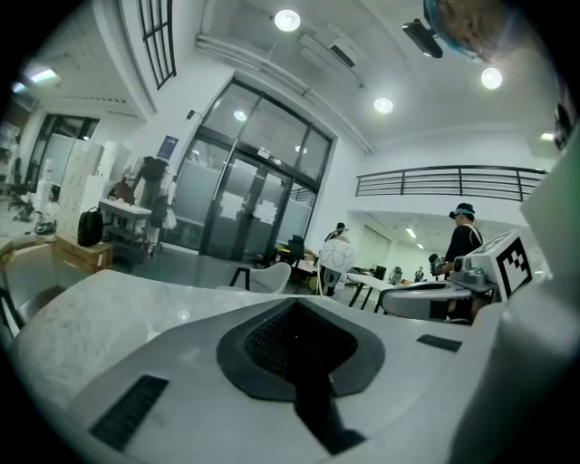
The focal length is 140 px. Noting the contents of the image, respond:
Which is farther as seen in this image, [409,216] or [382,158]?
[382,158]

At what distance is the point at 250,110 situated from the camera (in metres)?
2.695

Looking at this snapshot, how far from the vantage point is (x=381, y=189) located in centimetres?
357.7

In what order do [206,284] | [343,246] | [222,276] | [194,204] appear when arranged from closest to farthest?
[343,246], [206,284], [222,276], [194,204]

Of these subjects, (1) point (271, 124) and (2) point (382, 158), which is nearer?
(1) point (271, 124)

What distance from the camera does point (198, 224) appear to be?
2.599m

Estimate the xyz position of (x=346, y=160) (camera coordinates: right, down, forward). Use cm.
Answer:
(174.2, -232.9, 403.5)

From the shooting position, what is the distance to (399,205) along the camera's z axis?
9.719ft

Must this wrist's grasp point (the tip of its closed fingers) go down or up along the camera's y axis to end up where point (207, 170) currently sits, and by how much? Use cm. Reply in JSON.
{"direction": "up", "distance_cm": 136.4}

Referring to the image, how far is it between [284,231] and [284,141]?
2436mm

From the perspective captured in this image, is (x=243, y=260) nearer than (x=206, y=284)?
No

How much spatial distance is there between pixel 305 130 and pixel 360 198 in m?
2.675

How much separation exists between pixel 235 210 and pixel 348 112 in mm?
4195

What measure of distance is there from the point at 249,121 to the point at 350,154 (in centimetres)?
327.9

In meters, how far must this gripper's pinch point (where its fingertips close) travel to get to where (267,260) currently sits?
3.452

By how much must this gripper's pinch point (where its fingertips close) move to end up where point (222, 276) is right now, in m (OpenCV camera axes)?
(-1.226, 0.722, 2.031)

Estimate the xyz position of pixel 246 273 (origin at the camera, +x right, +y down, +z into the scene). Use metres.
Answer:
(-0.440, 0.386, 1.209)

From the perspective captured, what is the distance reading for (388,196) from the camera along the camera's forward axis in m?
3.281

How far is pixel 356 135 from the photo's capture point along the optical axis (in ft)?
12.149

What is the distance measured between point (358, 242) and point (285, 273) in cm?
446.3

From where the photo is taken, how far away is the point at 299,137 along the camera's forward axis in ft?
11.429

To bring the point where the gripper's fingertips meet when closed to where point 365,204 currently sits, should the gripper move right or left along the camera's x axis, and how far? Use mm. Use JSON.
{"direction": "right", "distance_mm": 2181}

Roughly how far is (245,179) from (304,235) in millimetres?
2191

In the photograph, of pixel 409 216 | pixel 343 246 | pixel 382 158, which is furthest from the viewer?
pixel 382 158

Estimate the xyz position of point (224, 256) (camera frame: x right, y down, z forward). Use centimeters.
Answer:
(-160.0, 58.3, 295.4)

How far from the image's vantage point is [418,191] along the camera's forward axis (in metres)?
2.631

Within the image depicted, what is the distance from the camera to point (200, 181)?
8.152 feet
